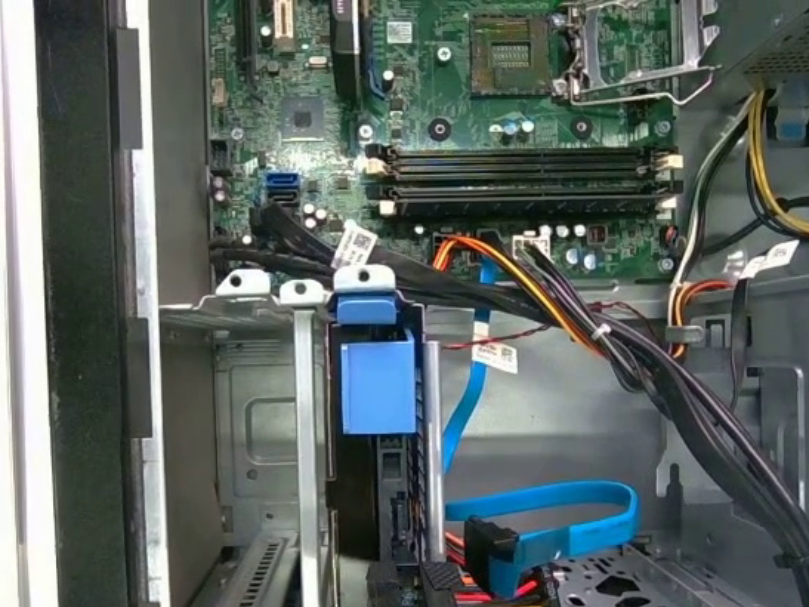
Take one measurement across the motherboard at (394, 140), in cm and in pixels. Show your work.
Physical span ≈ 24.7 cm
Edges: (210, 140), (673, 140)
Span in the image = 673 − 210 = 463 px
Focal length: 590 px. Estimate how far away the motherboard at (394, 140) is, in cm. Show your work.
Distance = focal length × physical span / span in the image = 590 × 24.7 / 463 = 31.5 cm
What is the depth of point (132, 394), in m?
0.157
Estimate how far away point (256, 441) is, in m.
0.325
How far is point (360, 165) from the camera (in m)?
0.310
